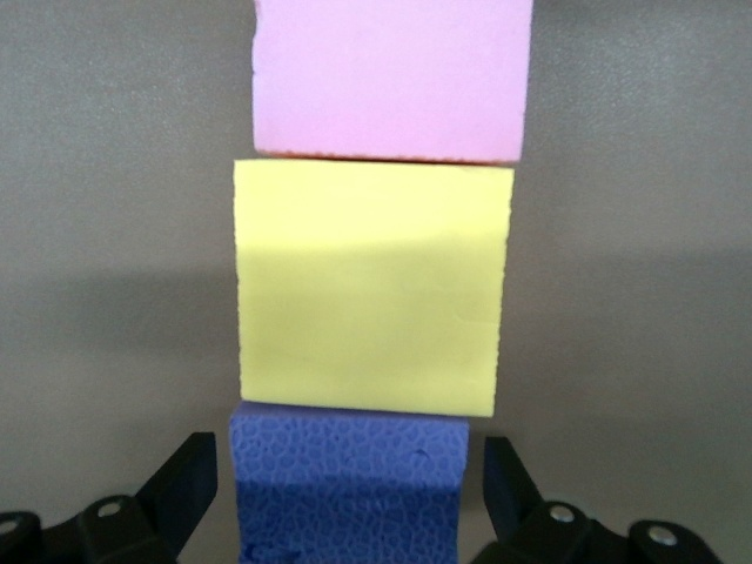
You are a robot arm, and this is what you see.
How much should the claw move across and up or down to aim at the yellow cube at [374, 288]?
Move the gripper 0.9 cm to the right and 6.6 cm up.
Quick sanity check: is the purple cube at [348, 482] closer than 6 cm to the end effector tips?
Yes
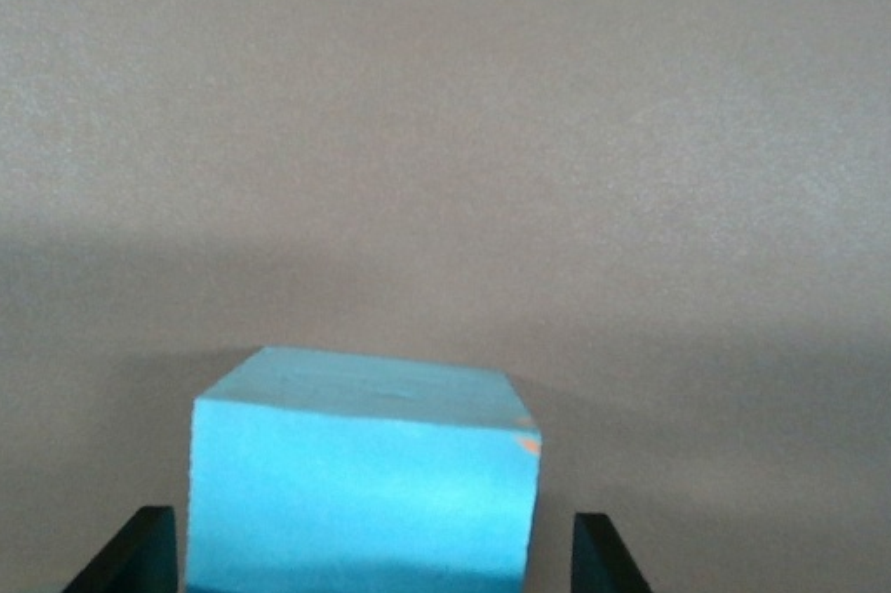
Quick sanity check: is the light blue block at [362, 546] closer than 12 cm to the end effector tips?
Yes
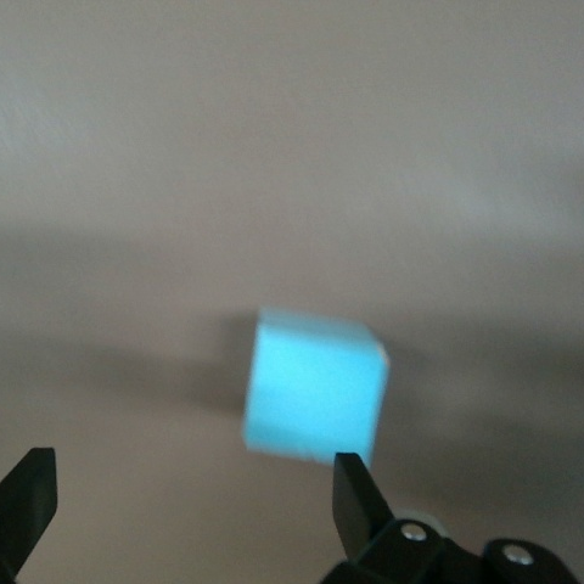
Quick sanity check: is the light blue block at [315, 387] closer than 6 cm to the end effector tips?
No
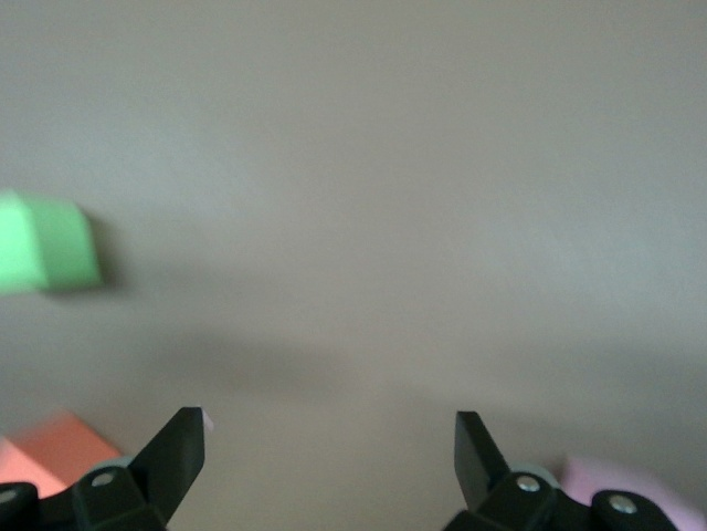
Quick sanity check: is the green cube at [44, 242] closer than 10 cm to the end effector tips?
No
